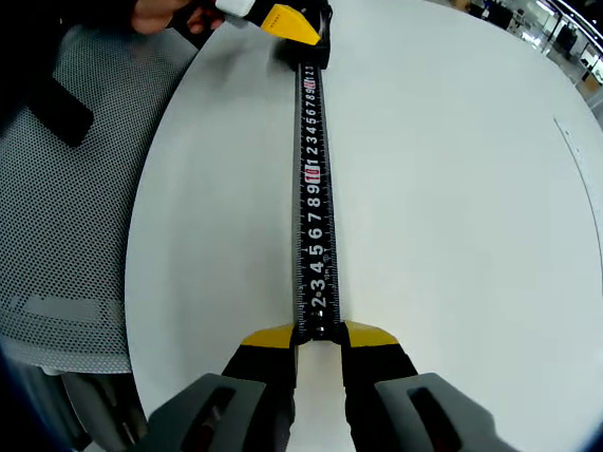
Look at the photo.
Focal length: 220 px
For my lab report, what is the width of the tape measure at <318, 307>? The true width of the tape measure at <318, 307> is 22 millimetres.
